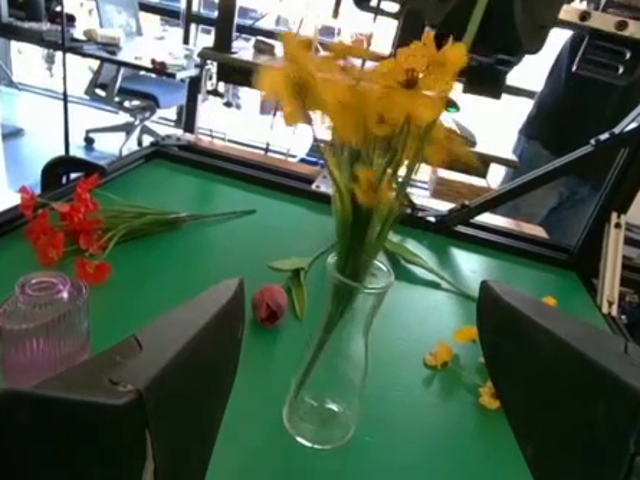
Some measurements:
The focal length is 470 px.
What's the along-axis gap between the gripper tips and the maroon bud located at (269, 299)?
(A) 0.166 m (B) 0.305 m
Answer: (B) 0.305 m
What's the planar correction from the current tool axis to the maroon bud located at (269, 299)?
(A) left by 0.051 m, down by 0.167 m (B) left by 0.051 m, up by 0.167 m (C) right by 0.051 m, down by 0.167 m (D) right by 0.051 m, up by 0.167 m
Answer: (A) left by 0.051 m, down by 0.167 m
